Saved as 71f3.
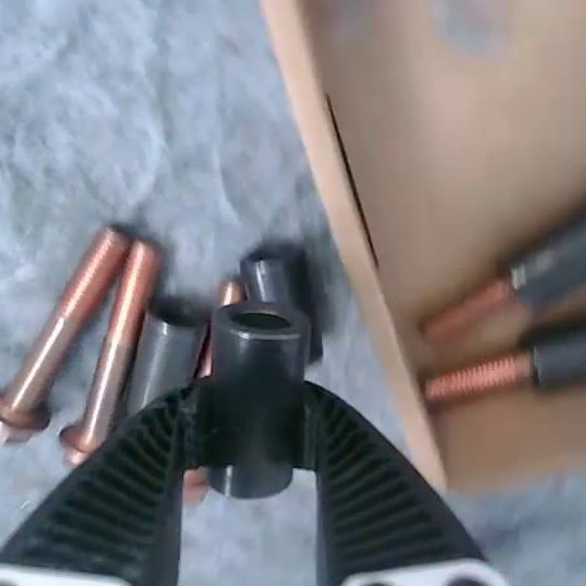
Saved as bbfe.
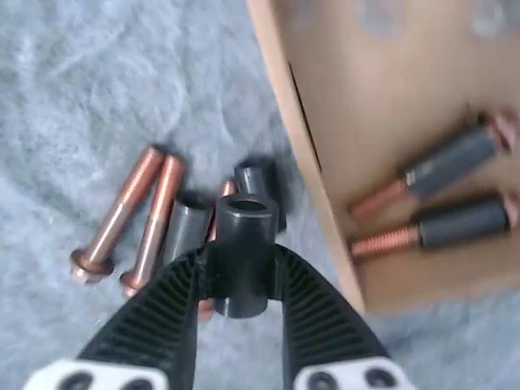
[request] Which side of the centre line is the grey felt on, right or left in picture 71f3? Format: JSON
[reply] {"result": "left"}
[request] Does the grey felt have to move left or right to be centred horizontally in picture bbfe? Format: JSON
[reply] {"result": "right"}
